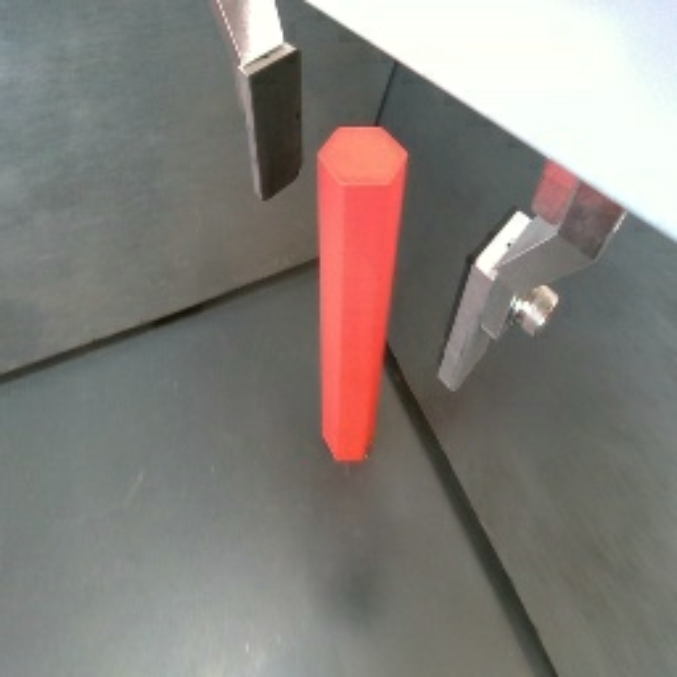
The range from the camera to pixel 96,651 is 20.6 centimeters.
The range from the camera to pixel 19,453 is 25.8 centimeters.
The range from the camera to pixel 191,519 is 23.9 centimeters.
